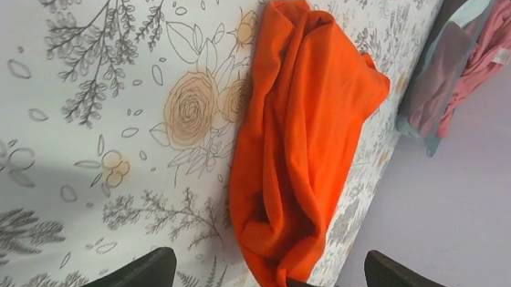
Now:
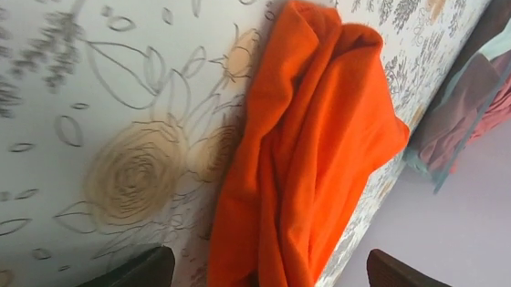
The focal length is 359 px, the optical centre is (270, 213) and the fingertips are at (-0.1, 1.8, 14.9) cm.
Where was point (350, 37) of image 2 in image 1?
[313, 20]
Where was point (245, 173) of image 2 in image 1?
[255, 121]
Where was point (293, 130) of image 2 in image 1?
[284, 89]
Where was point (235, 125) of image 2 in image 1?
[246, 80]
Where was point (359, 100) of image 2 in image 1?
[329, 64]
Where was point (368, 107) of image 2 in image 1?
[340, 69]
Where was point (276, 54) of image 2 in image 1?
[266, 37]
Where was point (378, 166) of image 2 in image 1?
[366, 116]
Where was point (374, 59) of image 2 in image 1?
[332, 33]
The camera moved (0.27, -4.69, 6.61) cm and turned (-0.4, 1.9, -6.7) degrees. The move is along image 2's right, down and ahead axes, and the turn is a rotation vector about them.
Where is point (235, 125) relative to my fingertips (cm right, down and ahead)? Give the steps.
Same point in image 1: (246, 80)
Lens distortion: small
Corrected for the turn = (246, 80) rotated by (0.4, -1.9, 6.7) degrees = (250, 74)
Parallax in y = 74 - 125 = -51 px
Pixels from centre = 74 - 213 = -139 px
Depth = (focal length * move down - pixels from centre * move ahead) / parallax = (359 * (-4.69) - (-139) * 6.61) / (-51) = (-1683.71 - (-918.79)) / (-51) = -764.92 / (-51) = 15.0 cm
Right of the camera = (x - centre x) * depth / focal length = (235 - 270) * 15.0 / 359 = -1.5 cm
Down from the camera = (y - centre y) * depth / focal length = (125 - 213) * 15.0 / 359 = -3.7 cm
Offset = (right, down, depth) - fingertips = (-1.5, -3.7, 15.0) - (-0.1, 1.8, 14.9) = (-1.4, -5.5, 0.1) cm
Between the fingers? no
